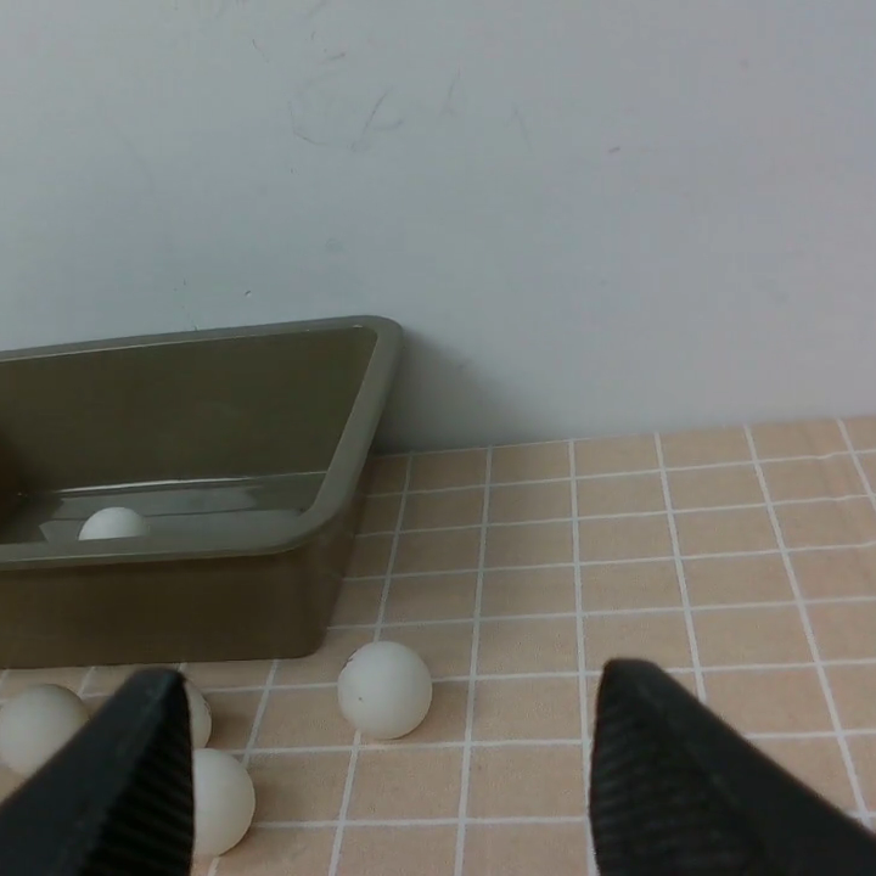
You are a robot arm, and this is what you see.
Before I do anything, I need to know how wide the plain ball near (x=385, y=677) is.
39 mm
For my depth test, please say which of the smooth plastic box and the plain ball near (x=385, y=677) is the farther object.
the smooth plastic box
